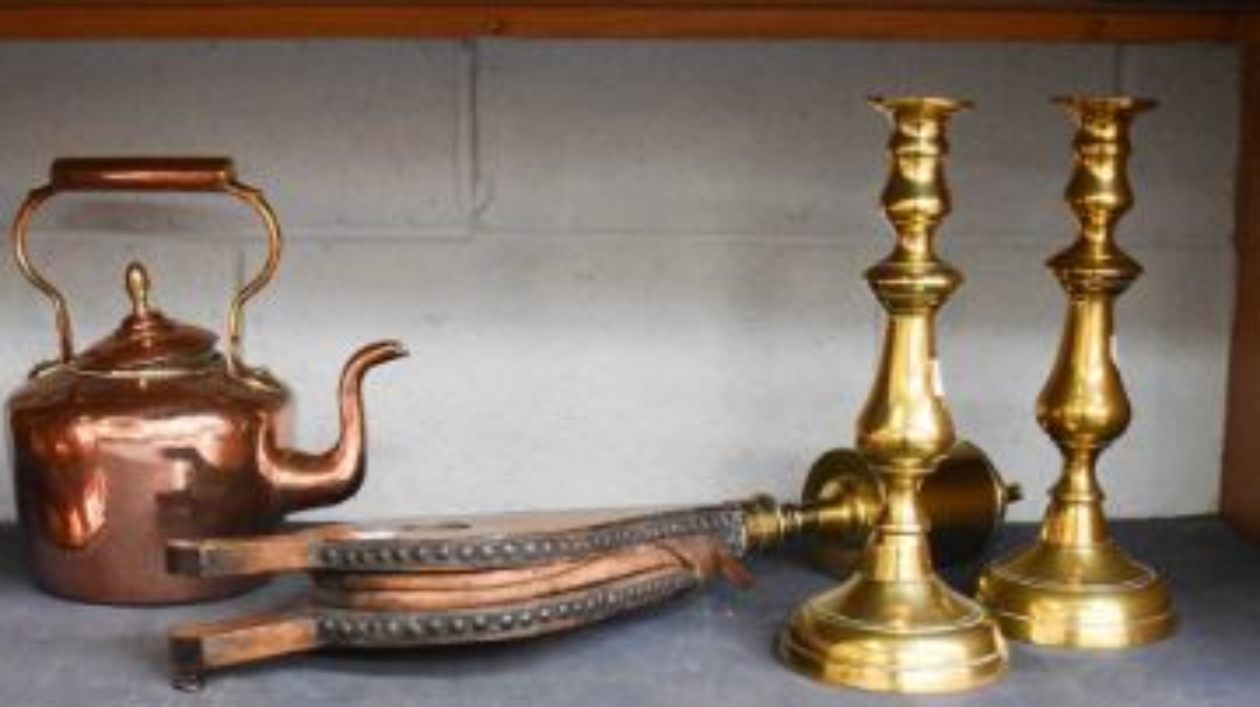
Judging from the image, the brass candlestick at pixel (904, 449) is about 1.0 ft long.
The distance between the lens and the brass candlestick at pixel (904, 449) is 5.5 ft.
The distance of the brass candlestick at pixel (904, 449) from the kettle lid at pixel (148, 337) is about 1.3 ft.
